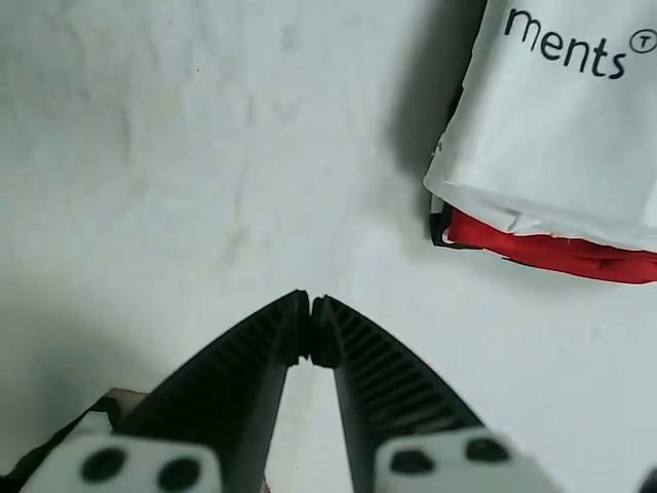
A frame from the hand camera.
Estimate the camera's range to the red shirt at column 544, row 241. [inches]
~9.6 inches.
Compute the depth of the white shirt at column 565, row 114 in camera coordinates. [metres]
~0.218 metres.
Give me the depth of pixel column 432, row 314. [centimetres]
~27.2 centimetres.
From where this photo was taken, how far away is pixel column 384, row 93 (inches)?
~9.9 inches.
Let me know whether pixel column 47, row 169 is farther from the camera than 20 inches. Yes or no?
No.
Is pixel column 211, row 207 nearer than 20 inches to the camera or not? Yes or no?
Yes.
